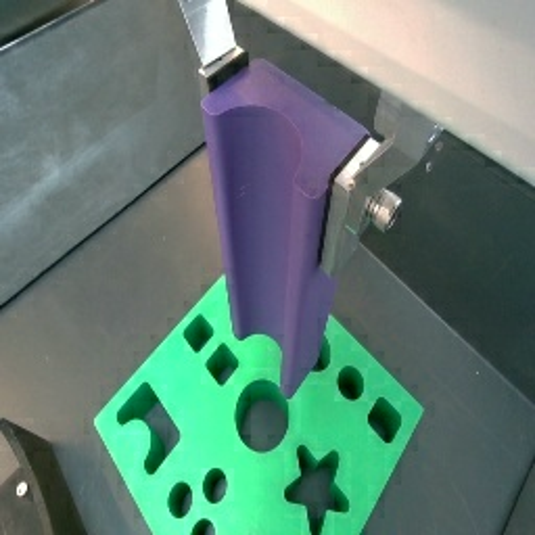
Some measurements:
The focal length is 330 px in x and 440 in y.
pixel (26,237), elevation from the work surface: 3.2 centimeters
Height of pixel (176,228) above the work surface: 0.0 centimeters
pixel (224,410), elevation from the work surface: 5.0 centimeters
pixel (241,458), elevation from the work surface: 5.0 centimeters
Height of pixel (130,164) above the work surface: 2.6 centimeters
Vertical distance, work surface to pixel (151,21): 12.0 centimeters
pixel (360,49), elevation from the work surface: 33.3 centimeters
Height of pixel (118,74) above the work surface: 9.4 centimeters
